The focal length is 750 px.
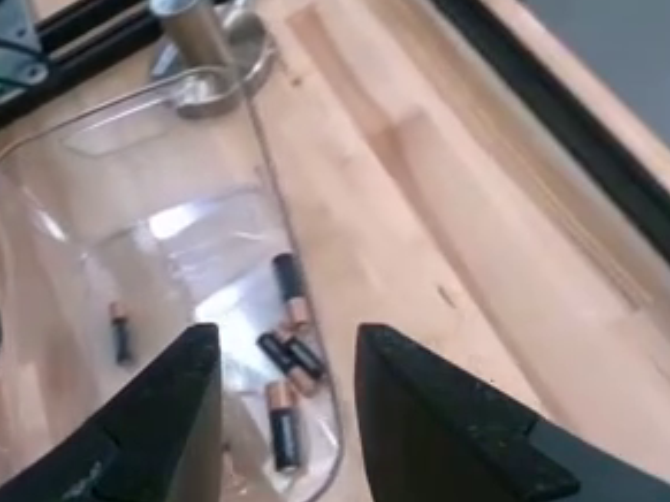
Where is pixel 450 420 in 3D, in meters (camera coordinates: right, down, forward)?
(0.011, 0.017, 0.077)

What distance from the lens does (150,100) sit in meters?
0.566

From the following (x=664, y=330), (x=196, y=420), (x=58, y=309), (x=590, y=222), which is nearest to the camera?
(x=196, y=420)

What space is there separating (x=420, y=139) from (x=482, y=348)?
147mm

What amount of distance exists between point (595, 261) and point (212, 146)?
0.262m

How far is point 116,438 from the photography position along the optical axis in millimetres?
68

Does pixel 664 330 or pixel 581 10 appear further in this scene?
pixel 581 10

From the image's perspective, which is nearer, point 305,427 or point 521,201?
point 305,427

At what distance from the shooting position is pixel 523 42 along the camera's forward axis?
498 millimetres

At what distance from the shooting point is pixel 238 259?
1.590 feet

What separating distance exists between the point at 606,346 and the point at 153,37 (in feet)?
1.338

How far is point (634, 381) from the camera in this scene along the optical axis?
0.402 metres

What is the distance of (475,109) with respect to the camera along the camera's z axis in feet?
1.635

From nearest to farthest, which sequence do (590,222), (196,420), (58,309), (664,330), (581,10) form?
(196,420) < (664,330) < (590,222) < (58,309) < (581,10)

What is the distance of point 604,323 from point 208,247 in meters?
0.240

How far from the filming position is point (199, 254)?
19.37 inches

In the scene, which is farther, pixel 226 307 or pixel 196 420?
pixel 226 307

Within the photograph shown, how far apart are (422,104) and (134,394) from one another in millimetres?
453

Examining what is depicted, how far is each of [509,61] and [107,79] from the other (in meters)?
0.311

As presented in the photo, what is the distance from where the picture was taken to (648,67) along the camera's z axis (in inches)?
59.58

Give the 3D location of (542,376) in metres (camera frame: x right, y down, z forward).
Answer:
(0.106, 0.065, 0.412)

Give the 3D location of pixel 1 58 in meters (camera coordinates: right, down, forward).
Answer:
(-0.281, -0.162, 0.592)

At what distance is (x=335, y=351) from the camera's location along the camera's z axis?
1.450ft
